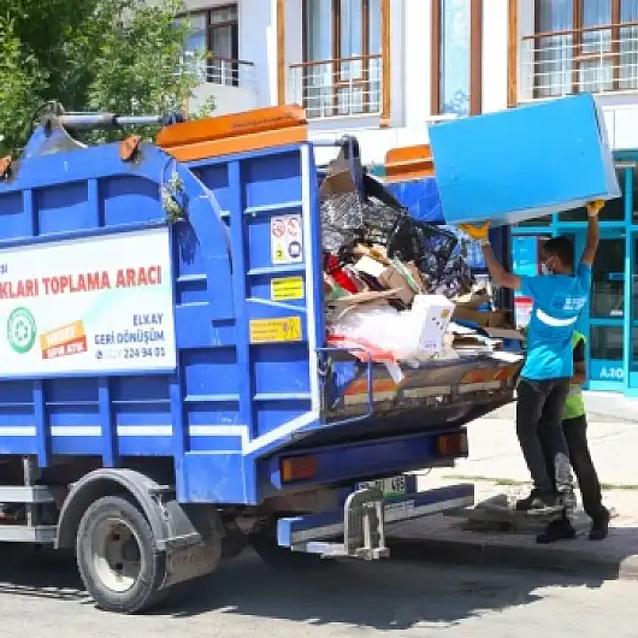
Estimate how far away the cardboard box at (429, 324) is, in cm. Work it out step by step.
Edge pixels: (431, 294), (431, 355)
True size ≈ 33.2 cm
Size in the image = 355 − 294 = 61 px
Focal length ≈ 1330 px
Depth = focal length × true size ÷ size in the image = 1330 × 33.2 ÷ 61 = 723.9 cm
